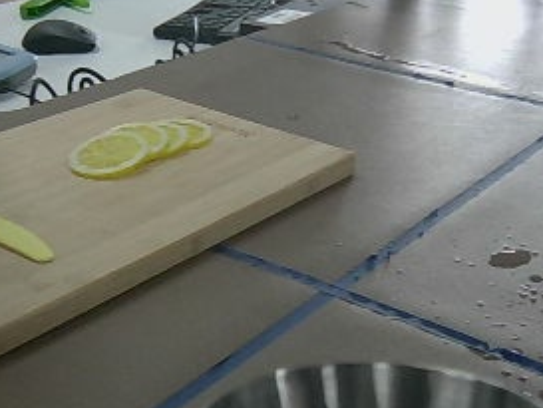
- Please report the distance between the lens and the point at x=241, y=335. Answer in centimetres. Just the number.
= 51.7
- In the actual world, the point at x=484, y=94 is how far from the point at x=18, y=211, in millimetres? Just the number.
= 452
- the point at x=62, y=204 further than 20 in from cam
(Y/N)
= Y
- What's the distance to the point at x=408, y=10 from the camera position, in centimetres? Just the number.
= 114.0
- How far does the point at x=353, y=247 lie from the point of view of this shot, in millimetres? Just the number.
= 605
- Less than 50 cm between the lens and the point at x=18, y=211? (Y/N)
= N
